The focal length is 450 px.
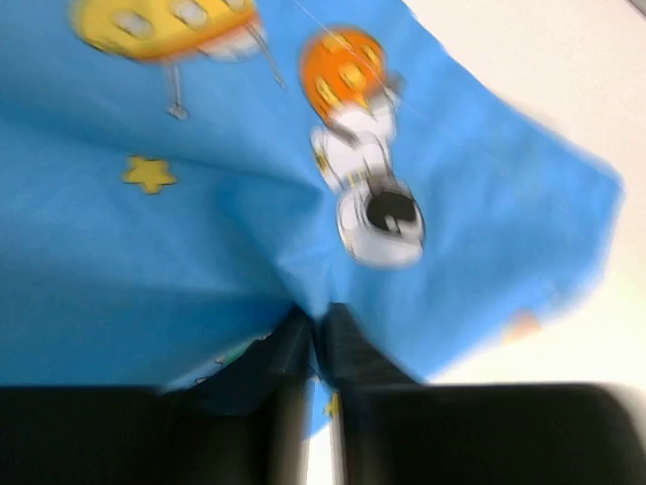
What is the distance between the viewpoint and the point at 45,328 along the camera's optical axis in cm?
12.8

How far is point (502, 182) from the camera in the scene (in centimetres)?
21.0

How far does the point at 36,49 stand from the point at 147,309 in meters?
0.07

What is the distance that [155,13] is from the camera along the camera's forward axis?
0.411 feet

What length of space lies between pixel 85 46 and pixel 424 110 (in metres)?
0.12

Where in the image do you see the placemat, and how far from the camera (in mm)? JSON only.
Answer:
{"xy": [195, 231], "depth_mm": 143}

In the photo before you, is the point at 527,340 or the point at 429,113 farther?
the point at 527,340

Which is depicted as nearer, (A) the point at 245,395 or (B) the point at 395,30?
(A) the point at 245,395

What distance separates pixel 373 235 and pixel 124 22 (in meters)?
0.11

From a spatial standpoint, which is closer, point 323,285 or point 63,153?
point 63,153

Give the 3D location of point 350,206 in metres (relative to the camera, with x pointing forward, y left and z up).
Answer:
(0.171, -0.010, 0.014)

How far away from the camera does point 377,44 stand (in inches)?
6.46

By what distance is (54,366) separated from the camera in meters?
0.13

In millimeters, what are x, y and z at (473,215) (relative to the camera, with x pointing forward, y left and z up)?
(202, -68, 12)

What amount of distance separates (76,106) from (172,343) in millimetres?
72

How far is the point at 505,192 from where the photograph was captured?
212 mm

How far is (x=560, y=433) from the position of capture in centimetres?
3.0

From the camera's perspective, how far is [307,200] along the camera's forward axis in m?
0.16
